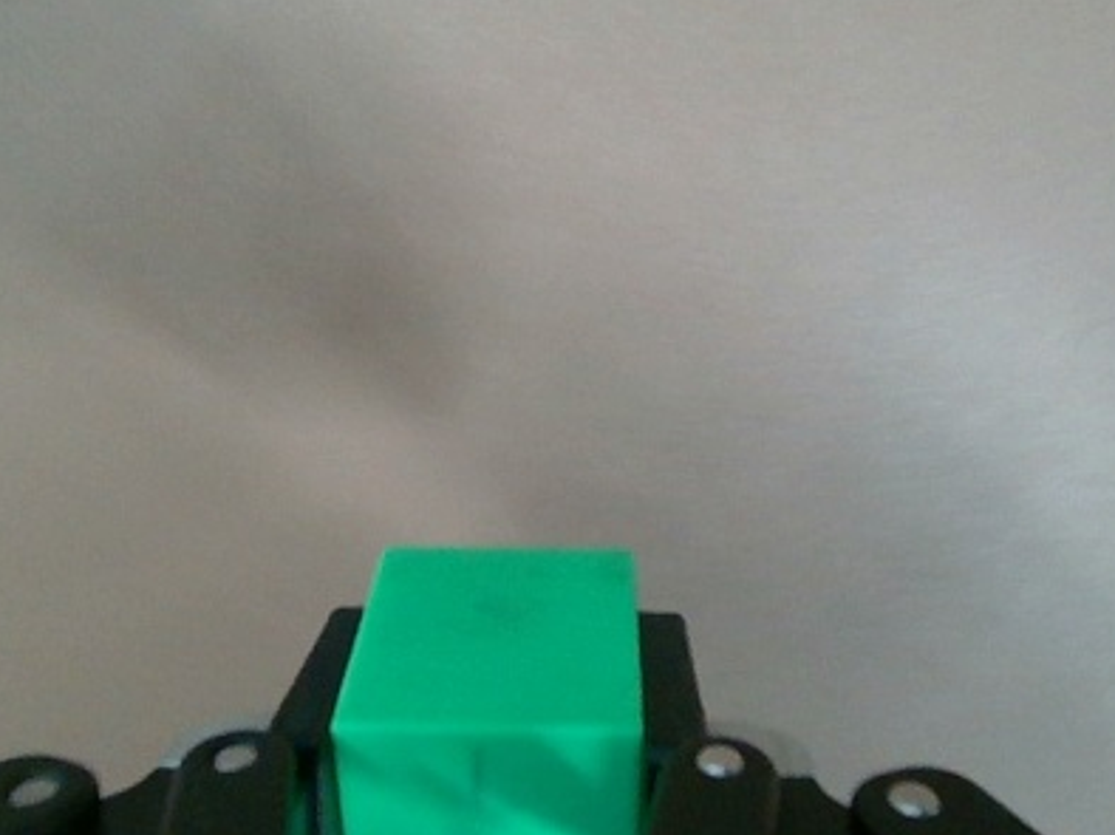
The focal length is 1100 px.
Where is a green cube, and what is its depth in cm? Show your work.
Position in the image: (488, 720)
Edges: (338, 747), (640, 747)
Apparent span = 640 - 338 = 302 px
Real span: about 3.3 cm
Depth = focal length * real span / apparent span = 1100 * 3.3 / 302 = 12.0 cm
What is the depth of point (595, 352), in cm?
23.3
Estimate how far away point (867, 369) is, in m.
0.234
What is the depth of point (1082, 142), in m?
0.222
